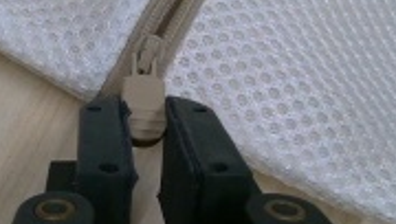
Looking through the camera, the surface at (31, 1) is about thirteen centimetres away.
The Euclidean distance from the slider at (152, 51) to the surface at (381, 165) measures seven centimetres.
In this image, the depth of the slider at (152, 51) is roughly twelve centimetres.
In this image, the depth of the surface at (21, 146) is roughly twelve centimetres.
